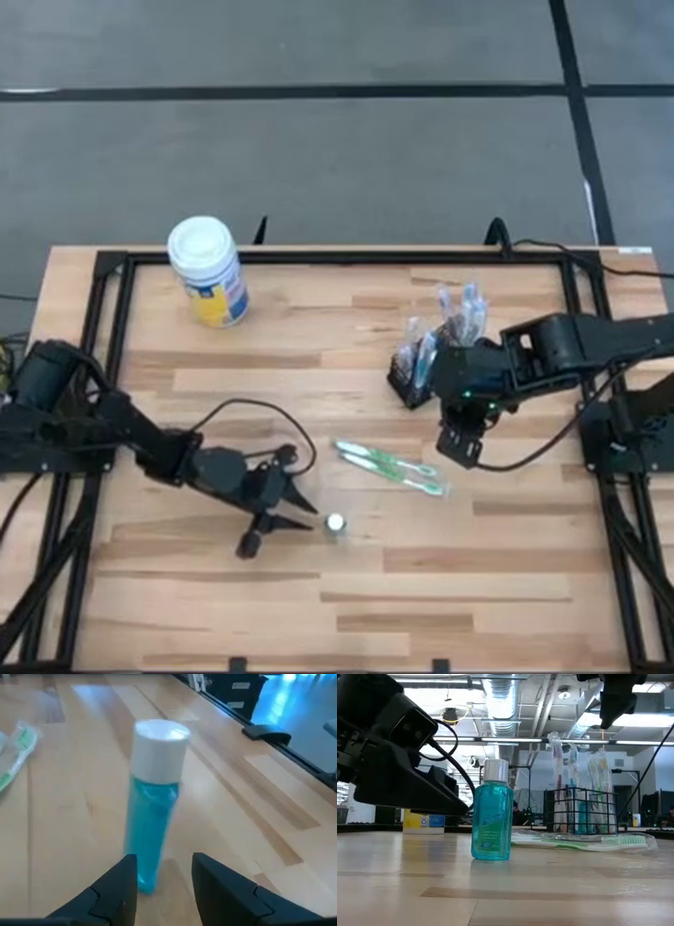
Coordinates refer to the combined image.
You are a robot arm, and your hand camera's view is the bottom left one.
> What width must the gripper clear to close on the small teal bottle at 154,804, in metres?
0.021
